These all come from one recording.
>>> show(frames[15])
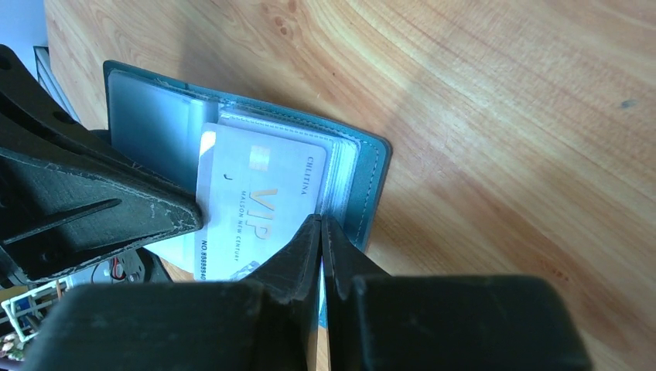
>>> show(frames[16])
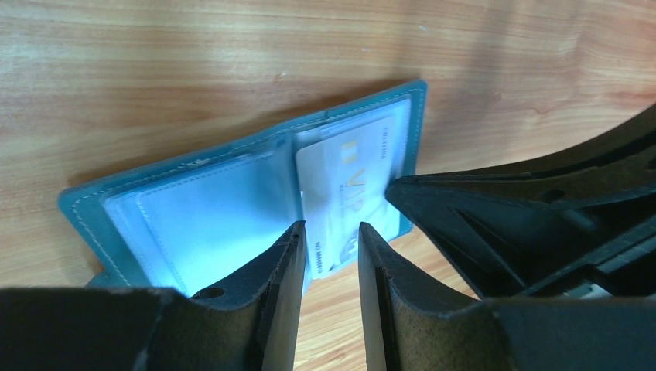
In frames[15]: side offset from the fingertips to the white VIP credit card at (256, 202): left: 2.5cm
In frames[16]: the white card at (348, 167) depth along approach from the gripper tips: 3.0cm
